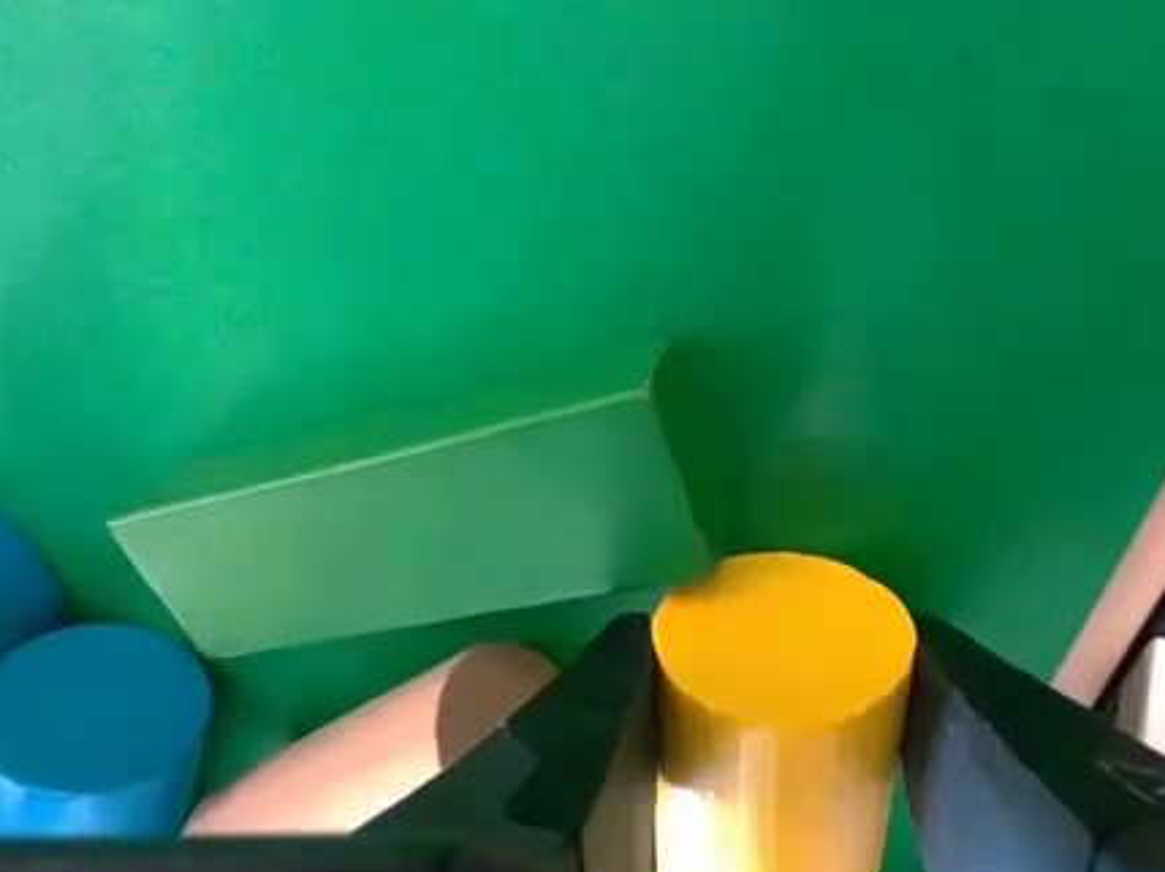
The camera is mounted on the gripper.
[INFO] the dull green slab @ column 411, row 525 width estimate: 2.4 cm
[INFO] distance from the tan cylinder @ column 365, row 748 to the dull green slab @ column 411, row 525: 3.3 cm
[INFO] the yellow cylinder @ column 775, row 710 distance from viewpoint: 8.5 cm
